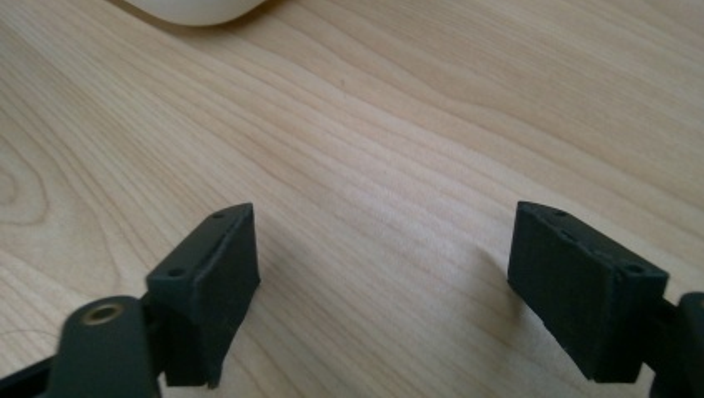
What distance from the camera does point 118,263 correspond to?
108mm

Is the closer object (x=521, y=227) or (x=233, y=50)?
(x=521, y=227)

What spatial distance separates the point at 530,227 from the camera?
0.084 m

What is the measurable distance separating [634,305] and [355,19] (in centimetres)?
14.9

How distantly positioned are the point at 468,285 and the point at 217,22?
141mm

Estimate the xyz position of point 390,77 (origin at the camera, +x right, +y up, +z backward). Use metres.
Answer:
(0.015, 0.049, -0.146)

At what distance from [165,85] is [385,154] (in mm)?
91

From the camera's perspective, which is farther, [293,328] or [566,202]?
[566,202]

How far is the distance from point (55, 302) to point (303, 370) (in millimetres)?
74

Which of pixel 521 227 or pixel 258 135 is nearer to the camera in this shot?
pixel 521 227

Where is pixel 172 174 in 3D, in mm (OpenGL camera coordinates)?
(-61, 9, -123)

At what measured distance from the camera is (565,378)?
0.096m

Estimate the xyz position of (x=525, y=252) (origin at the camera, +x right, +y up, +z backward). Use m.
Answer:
(0.041, -0.013, -0.086)

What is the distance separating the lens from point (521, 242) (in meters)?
0.087

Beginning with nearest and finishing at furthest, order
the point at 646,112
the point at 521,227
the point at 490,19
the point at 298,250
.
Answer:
the point at 521,227 → the point at 298,250 → the point at 646,112 → the point at 490,19

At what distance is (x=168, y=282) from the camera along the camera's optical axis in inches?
2.28

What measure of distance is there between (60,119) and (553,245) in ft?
0.543

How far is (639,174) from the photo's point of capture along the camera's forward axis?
4.96 inches

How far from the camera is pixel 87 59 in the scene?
5.82 inches

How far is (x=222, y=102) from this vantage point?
13.8cm

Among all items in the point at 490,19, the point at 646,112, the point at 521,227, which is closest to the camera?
the point at 521,227

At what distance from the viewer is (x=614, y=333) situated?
6.2 centimetres

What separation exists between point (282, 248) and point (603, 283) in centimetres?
8.1
